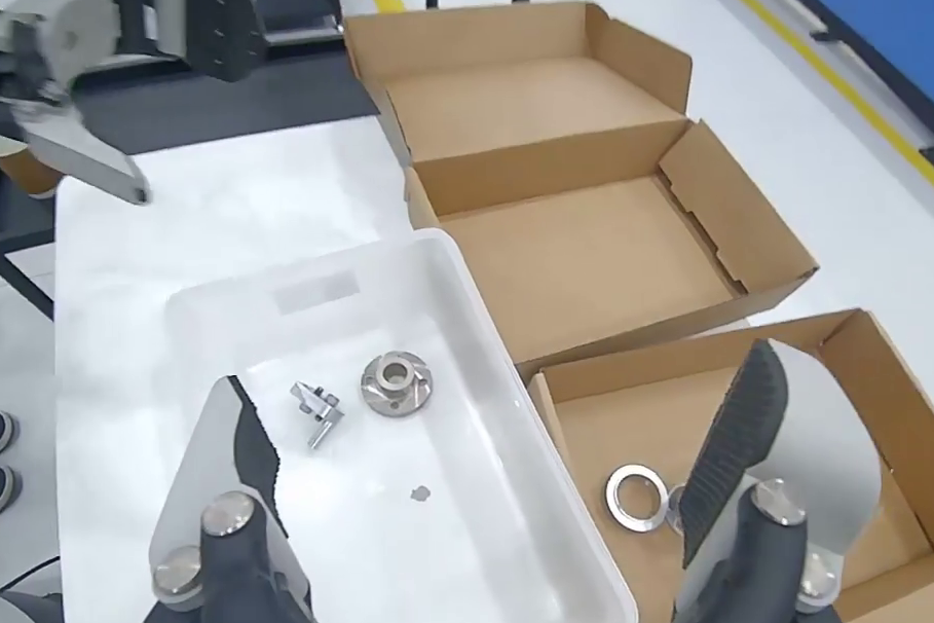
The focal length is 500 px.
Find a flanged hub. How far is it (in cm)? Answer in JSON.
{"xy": [396, 382], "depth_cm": 38.8}
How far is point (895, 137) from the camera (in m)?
1.731
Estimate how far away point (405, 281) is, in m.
0.382
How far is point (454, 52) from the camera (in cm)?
59.6
